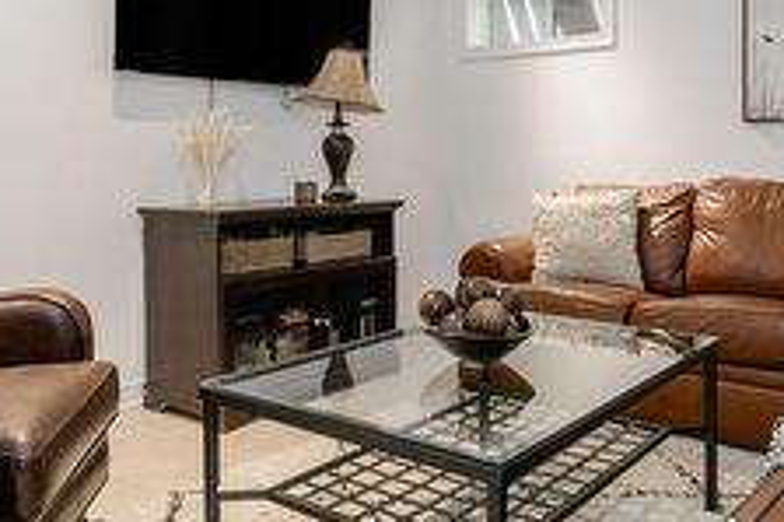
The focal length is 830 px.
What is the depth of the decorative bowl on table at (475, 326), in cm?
201.9
